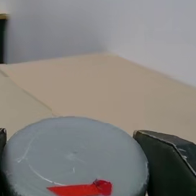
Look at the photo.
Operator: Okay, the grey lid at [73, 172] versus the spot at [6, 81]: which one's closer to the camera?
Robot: The grey lid at [73, 172]
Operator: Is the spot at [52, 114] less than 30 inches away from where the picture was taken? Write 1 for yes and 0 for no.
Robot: 1
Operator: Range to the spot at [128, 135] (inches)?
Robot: About 3.9 inches
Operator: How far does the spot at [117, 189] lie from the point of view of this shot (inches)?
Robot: About 3.0 inches
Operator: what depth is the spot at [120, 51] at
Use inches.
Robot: About 32.5 inches
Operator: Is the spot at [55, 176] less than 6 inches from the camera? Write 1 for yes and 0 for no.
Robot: 1
